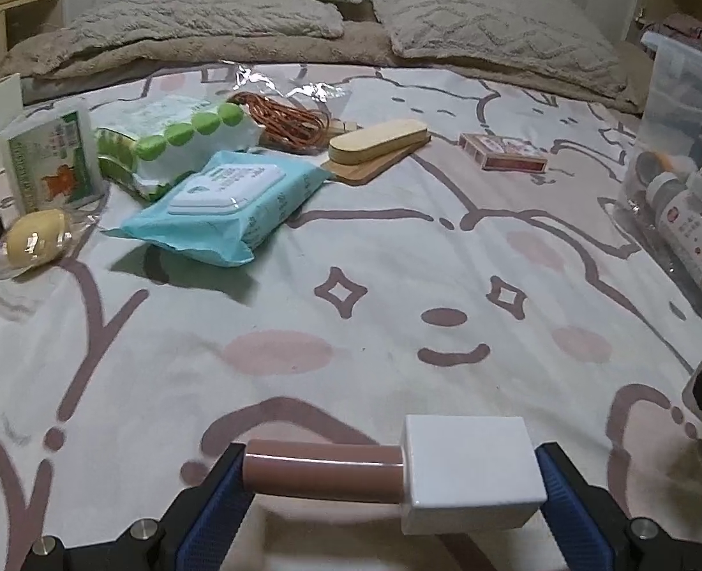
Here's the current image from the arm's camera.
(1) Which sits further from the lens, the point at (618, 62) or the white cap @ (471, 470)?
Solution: The point at (618, 62)
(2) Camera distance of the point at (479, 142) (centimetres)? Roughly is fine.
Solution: 40cm
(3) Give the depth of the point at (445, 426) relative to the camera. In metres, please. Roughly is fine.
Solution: 0.11m
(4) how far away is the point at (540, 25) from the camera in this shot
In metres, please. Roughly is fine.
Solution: 0.75m
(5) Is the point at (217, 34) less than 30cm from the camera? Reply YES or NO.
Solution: NO
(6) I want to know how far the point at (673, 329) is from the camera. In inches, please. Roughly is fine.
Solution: 8in
